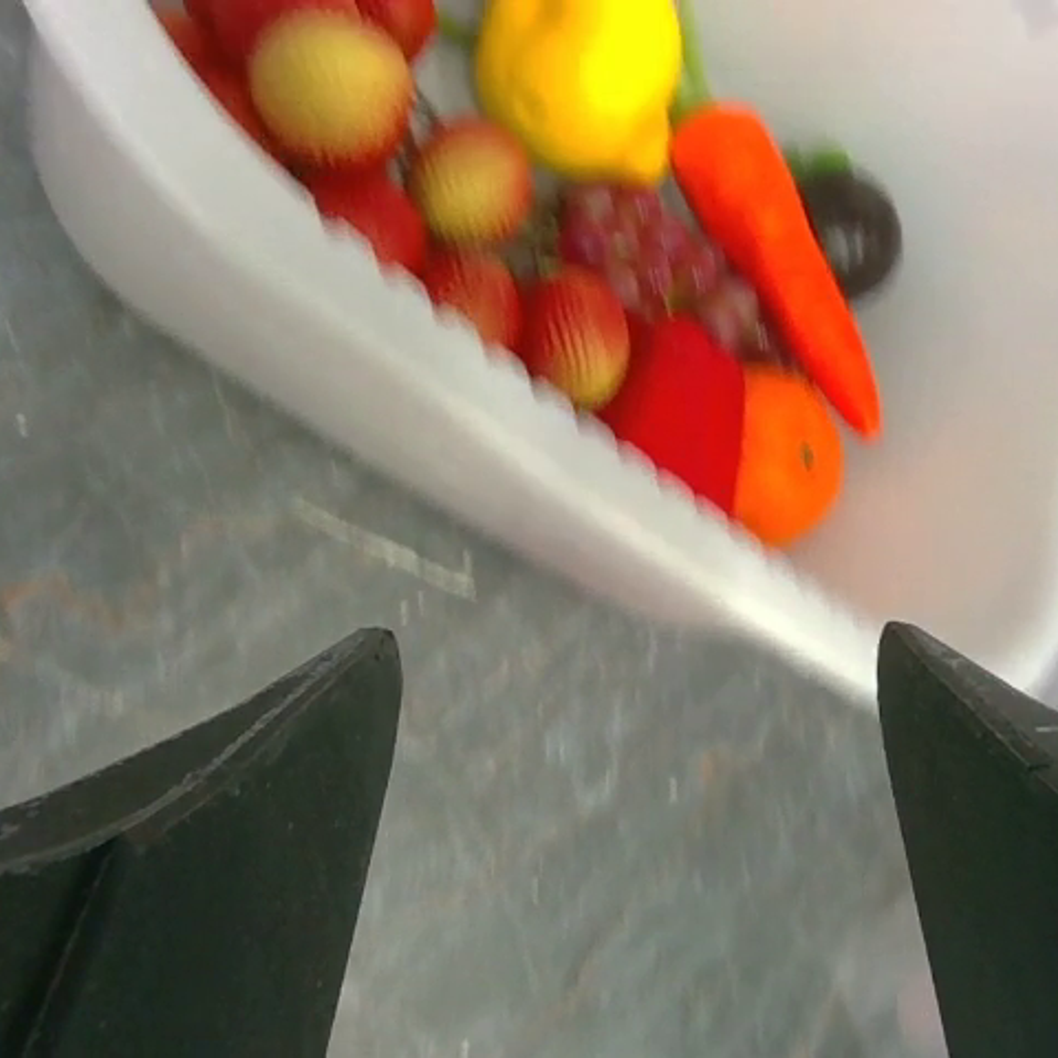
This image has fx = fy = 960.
1. Can you see whether the food at (472, 181) or the carrot is farther from the camera? Answer in a sentence.
As for the food at (472, 181) and the carrot, the farther away is the carrot.
2. Find the true width of the food at (472, 181). Answer in a sentence.
To grasp the food at (472, 181), the gripper must open about 34 millimeters.
